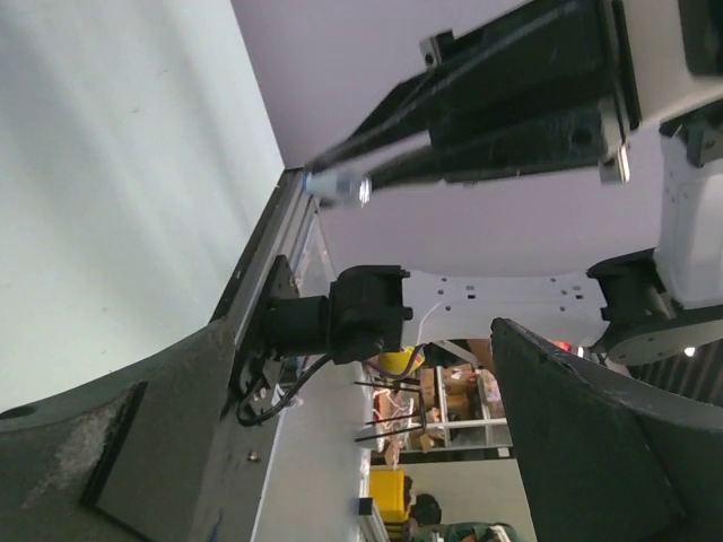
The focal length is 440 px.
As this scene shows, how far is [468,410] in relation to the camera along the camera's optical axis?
3848 mm

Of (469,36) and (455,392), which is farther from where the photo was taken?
(455,392)

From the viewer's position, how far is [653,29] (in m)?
0.16

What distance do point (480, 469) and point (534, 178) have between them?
3.65m

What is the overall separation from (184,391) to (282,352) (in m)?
0.35

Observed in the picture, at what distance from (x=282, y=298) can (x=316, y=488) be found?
0.26m

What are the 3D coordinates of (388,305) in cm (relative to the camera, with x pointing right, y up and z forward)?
(2.2, -2.9, 42.2)

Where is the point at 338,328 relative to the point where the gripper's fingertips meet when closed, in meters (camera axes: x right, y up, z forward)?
(-0.024, -0.033, 0.269)

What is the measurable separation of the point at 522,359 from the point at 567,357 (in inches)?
0.57

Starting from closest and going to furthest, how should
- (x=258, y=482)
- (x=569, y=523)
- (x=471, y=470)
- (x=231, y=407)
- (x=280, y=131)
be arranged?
(x=569, y=523), (x=231, y=407), (x=258, y=482), (x=280, y=131), (x=471, y=470)

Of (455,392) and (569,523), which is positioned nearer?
(569,523)

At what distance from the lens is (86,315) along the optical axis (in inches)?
9.43

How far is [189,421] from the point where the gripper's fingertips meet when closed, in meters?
0.06

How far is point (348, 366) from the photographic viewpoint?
2.731 feet

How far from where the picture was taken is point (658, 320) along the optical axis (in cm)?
39.1

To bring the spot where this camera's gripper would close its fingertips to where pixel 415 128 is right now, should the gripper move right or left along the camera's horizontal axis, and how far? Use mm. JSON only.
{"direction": "right", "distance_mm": 23}

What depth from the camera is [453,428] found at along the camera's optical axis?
3834mm

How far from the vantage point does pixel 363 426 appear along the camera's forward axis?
0.90m

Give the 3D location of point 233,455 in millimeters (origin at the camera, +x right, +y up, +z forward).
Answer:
(-111, -152, 369)

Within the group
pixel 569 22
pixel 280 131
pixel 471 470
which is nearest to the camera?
pixel 569 22

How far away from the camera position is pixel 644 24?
0.516 feet

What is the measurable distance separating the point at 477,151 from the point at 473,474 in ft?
13.30

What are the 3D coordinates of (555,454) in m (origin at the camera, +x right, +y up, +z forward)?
(0.042, -0.040, 0.096)

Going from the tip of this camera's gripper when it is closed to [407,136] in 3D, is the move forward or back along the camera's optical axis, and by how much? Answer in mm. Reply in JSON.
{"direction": "forward", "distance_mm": 42}

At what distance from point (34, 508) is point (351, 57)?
0.62 metres

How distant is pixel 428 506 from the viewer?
3677mm

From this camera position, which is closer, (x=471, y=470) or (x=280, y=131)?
(x=280, y=131)
